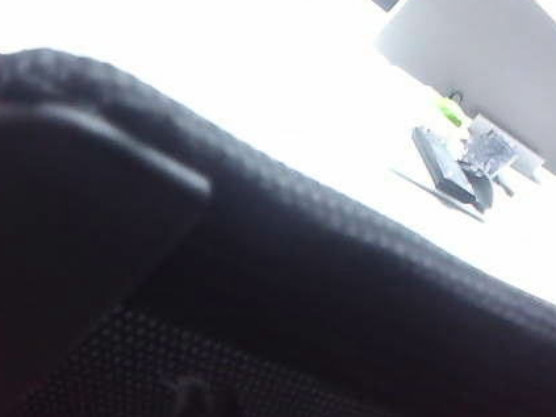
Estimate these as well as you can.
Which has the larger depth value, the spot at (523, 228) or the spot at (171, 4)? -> The spot at (523, 228).
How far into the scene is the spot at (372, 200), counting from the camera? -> About 787 mm.
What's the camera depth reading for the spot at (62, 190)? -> About 86 mm.
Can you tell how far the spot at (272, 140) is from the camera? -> About 704 mm.
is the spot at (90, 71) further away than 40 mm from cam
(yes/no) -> Yes.
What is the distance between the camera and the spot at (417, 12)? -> About 1351 mm.
